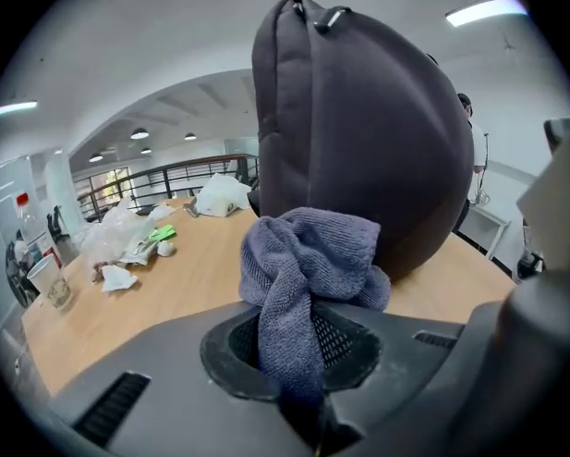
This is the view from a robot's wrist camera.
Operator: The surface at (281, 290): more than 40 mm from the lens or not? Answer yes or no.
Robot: yes
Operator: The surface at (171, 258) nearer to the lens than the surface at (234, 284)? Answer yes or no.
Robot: no
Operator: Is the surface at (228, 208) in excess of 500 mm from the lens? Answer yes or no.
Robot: no
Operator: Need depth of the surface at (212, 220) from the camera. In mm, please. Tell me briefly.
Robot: 374 mm or so.
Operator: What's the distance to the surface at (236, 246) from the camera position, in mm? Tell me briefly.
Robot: Close to 267 mm.
